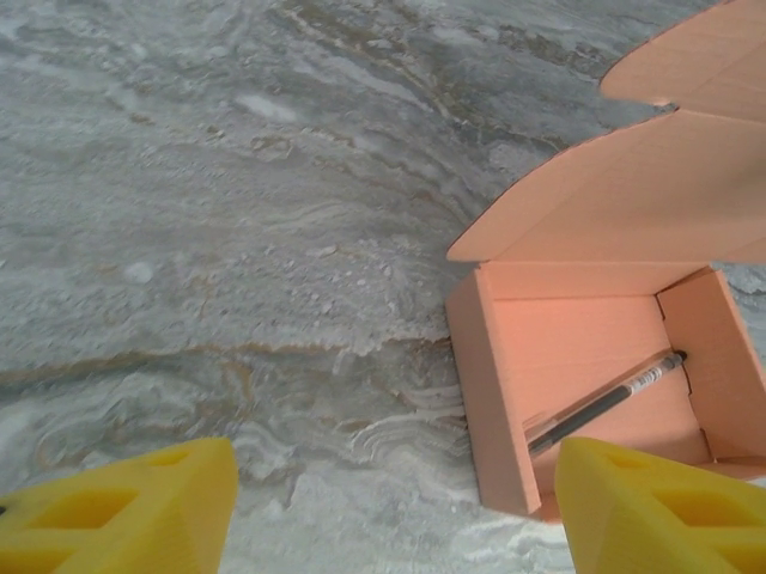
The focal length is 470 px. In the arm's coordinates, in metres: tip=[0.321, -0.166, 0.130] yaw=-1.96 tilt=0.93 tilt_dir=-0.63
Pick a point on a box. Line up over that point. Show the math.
Box: pixel (591, 281)
Going straight down, the gripper lands at: (309, 489)
Error right in the image ≈ 0.140 m
Error up in the image ≈ 0.105 m
Image right, in the arm's axes = (cos(yaw), sin(yaw)) = (cos(-1.96), sin(-1.96)) = (-0.379, -0.925)
Image up, in the arm's axes = (-sin(yaw), cos(yaw)) = (0.925, -0.379)
Move = error right * image right + error up * image up = 0.140 * (-0.379, -0.925) + 0.105 * (0.925, -0.379) = (0.044, -0.169) m
Target = tip + move = (0.321, -0.166) + (0.044, -0.169) = (0.365, -0.335) m
Distance to move = sqrt(0.044^2 + (-0.169)^2) = 0.175 m
Lined up already (within 0.02 m)? 0.175 >= 0.02, so no
